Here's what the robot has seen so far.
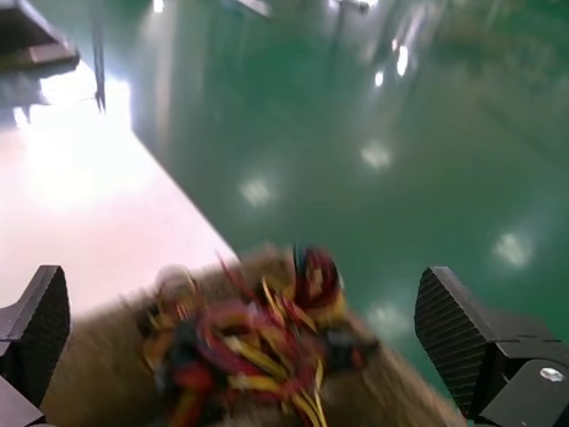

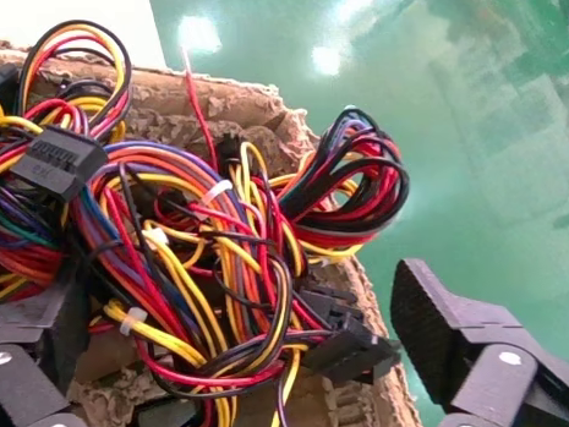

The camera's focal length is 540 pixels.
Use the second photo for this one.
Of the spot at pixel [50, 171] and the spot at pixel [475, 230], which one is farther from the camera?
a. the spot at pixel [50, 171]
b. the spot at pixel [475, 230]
b

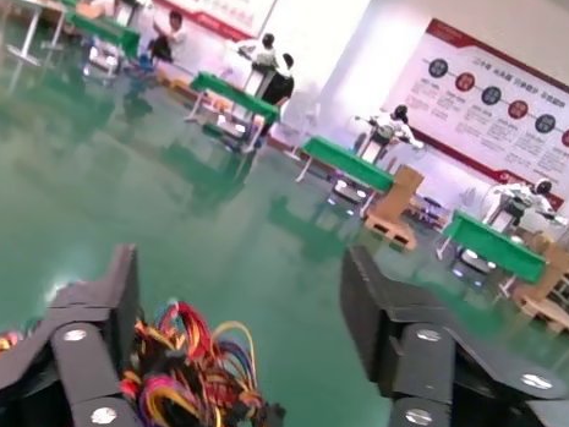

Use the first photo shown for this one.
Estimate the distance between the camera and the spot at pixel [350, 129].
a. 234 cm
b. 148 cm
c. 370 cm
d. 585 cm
a

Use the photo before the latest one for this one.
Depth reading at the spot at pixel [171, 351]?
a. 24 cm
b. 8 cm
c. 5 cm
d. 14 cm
d

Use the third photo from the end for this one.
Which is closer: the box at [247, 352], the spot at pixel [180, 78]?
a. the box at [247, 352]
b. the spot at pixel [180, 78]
a

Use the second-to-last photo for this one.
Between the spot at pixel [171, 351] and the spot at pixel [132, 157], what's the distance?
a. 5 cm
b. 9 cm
a

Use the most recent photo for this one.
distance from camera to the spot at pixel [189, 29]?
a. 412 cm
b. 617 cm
b

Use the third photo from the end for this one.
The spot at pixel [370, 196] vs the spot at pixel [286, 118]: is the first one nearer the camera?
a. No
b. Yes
b

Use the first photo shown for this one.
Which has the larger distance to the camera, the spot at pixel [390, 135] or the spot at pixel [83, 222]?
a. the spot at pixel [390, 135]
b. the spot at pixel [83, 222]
a

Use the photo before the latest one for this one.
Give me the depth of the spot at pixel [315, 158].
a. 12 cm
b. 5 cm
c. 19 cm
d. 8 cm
c

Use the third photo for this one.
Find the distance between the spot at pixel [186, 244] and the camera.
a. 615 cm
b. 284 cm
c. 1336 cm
b

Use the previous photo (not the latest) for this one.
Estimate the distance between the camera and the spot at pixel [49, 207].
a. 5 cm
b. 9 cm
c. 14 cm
c

